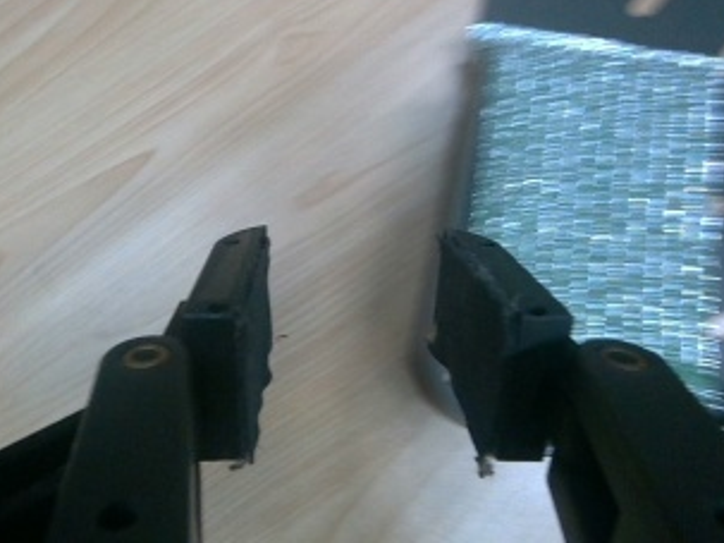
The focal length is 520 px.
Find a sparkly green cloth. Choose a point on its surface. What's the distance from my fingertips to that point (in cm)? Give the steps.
Where the fingertips would meet: pixel (352, 265), depth ≈ 11.2 cm
Sparkly green cloth: pixel (598, 151), depth ≈ 19.6 cm
Forward = object depth - fingertip depth = 19.6 - 11.2 = 8.4 cm
Right of the fingertips ≈ 10.1 cm
Down from the fingertips ≈ -4.2 cm
Distance = √(forward² + right² + down²) = √(8.4² + 10.1² + (-4.2)²) = 13.8 cm
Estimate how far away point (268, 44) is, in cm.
21.6
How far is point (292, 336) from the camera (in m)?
0.19
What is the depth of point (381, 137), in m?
0.20
